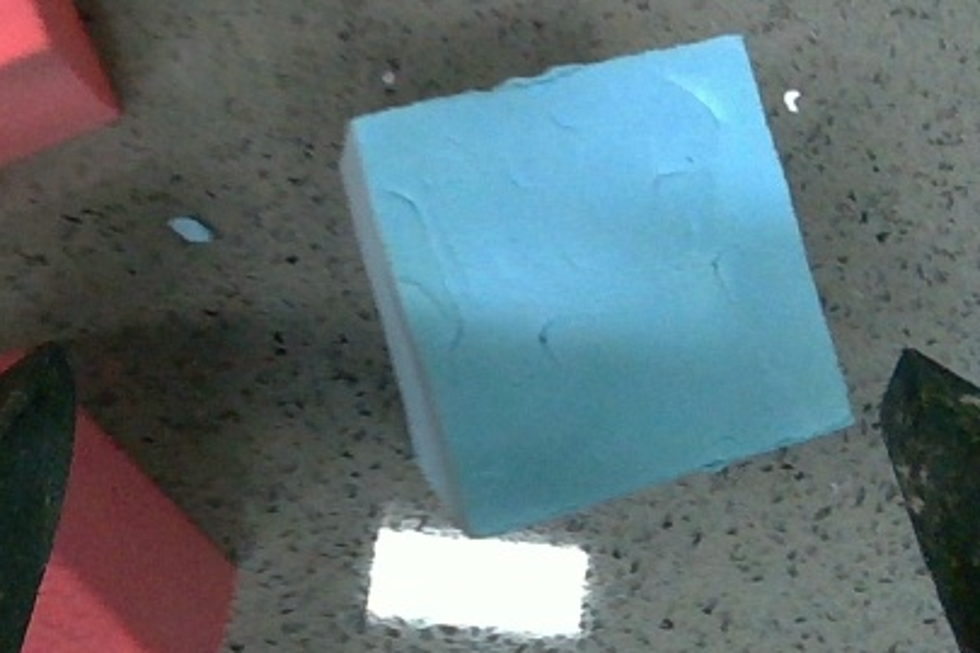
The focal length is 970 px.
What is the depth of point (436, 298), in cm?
13.0
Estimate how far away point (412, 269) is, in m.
0.130
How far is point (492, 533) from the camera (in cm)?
12.7
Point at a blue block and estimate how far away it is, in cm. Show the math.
Location: (584, 252)
Edges: (531, 80), (648, 482)
Span in the image = √((648 - 531)² + (482 - 80)²) = 419 px
Actual span ≈ 5.7 cm
Depth = focal length × actual span / span in the image = 970 × 5.7 / 419 = 13.2 cm
